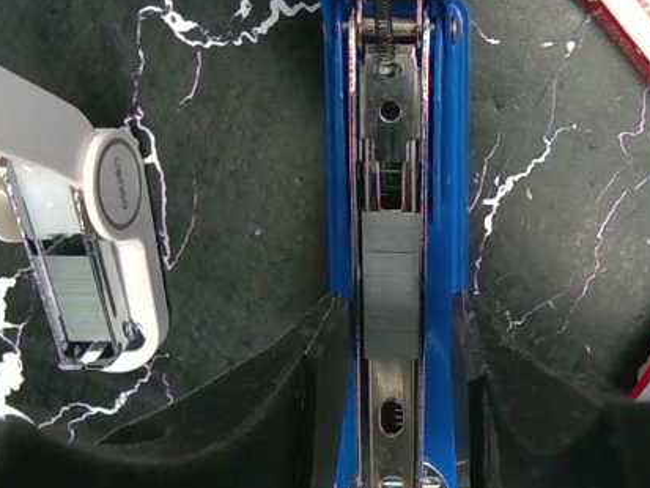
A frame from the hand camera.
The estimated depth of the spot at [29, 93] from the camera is 13.5 centimeters.
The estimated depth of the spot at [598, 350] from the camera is 17.4 centimeters.
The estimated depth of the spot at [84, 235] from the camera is 16.4 centimeters.
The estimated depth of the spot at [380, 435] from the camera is 15.7 centimeters.
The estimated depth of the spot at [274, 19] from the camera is 15.8 centimeters.
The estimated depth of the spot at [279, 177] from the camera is 17.1 centimeters.
